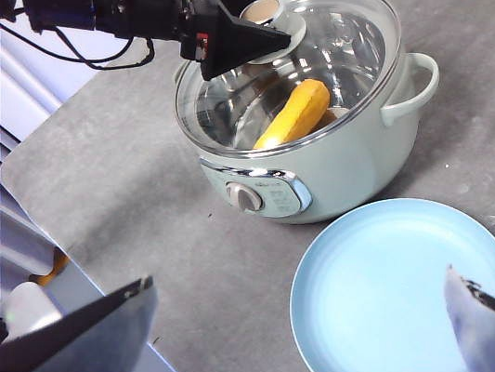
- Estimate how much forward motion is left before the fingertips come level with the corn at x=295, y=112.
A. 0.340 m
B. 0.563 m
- A. 0.340 m
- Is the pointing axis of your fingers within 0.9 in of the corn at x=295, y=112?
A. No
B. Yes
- B. Yes
